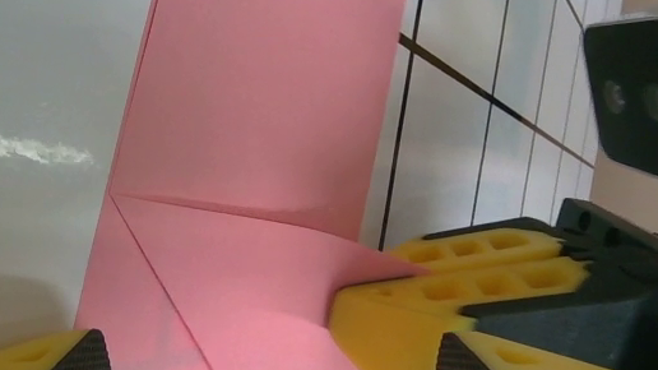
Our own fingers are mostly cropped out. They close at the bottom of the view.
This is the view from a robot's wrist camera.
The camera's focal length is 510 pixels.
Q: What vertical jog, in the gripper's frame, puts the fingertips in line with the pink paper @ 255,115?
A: 2.8 cm up
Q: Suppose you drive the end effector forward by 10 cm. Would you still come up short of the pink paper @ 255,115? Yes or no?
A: no
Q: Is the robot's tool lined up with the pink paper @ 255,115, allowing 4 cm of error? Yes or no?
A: yes
